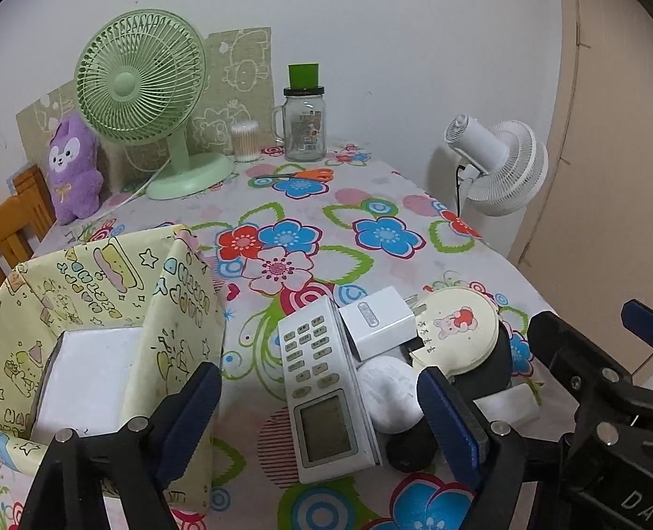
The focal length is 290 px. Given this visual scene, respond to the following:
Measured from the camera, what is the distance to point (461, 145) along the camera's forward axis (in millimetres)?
593

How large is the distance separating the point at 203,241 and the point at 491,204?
0.64 meters

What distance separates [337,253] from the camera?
296 mm

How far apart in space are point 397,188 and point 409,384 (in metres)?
0.33

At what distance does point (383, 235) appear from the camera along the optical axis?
1.052 feet

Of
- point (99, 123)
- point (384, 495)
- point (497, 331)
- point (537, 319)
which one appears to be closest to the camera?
point (537, 319)

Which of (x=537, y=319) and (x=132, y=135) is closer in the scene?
(x=537, y=319)

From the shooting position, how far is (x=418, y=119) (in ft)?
2.22

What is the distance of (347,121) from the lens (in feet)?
2.05

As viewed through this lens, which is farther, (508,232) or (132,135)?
(508,232)

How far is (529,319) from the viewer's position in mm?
226

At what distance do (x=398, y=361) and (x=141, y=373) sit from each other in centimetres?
15.0

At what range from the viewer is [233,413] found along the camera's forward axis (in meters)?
0.17

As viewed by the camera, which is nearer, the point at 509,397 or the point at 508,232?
the point at 509,397

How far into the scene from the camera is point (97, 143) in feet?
1.28

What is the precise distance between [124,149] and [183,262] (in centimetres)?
52.4

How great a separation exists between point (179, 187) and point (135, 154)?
0.20 m

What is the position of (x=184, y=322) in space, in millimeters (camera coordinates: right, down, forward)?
(-75, 29, 136)

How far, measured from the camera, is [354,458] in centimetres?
12.0

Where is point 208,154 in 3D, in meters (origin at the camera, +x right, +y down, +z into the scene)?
(-0.235, -0.228, 0.516)

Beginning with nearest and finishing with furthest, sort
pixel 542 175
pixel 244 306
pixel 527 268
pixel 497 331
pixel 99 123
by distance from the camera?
pixel 497 331 → pixel 244 306 → pixel 99 123 → pixel 542 175 → pixel 527 268

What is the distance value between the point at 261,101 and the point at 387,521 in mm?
668

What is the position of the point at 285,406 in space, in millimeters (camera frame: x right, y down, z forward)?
(-27, 93, 172)
